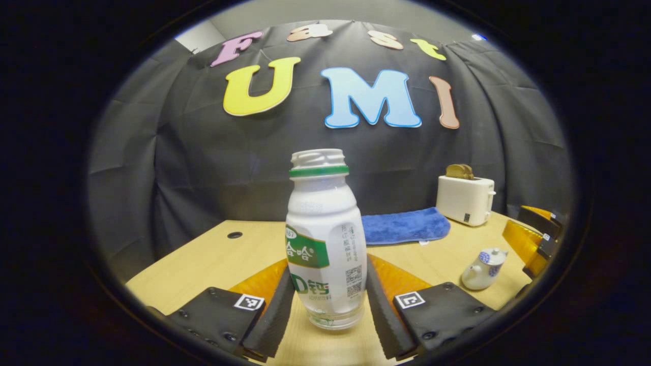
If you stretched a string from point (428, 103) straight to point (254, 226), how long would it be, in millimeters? Roughly 938 mm
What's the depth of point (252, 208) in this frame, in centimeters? Roughly 60.5 cm
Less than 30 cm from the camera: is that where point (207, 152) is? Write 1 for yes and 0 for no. 0
